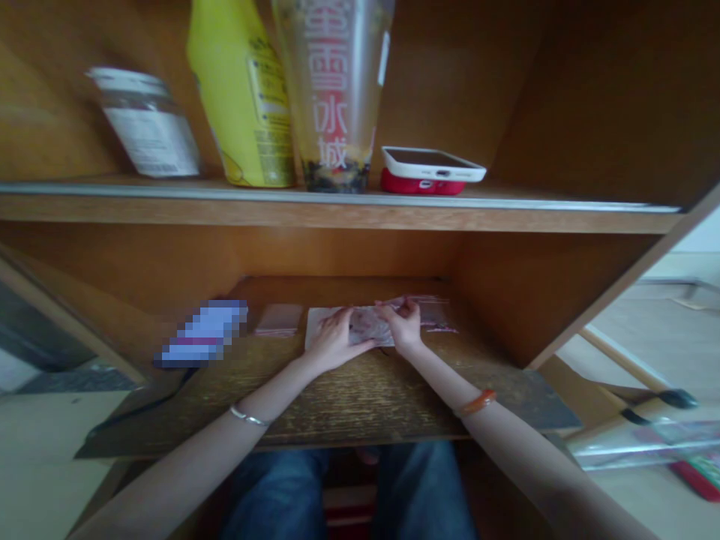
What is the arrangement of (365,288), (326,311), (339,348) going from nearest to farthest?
(339,348)
(326,311)
(365,288)

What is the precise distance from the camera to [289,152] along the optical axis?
22.3 cm

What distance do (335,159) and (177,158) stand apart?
0.173m

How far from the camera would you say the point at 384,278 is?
2.060 ft

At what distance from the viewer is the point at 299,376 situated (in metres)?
0.332

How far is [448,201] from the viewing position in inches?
7.32

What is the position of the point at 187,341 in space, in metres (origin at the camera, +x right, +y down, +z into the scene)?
(-0.268, 0.149, 0.383)

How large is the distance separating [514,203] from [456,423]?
353 millimetres

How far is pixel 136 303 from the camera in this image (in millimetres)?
331

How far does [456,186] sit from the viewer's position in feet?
0.789

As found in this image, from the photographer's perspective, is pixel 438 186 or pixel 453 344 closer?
pixel 438 186

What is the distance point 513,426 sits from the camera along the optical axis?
264mm

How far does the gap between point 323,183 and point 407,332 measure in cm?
29.9

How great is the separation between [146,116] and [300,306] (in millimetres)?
422

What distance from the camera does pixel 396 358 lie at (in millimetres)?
393

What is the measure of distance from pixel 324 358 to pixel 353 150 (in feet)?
1.132

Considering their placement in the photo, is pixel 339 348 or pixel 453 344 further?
pixel 453 344

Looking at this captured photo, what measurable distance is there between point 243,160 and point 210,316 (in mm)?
343

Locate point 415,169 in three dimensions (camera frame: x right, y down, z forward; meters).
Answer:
(0.043, -0.102, 0.182)

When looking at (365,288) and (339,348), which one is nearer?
(339,348)

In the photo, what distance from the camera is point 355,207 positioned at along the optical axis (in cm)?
18.2

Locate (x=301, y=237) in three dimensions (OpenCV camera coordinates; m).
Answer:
(-0.144, -0.108, 0.601)

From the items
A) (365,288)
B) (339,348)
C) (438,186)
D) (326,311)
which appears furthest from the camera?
(365,288)
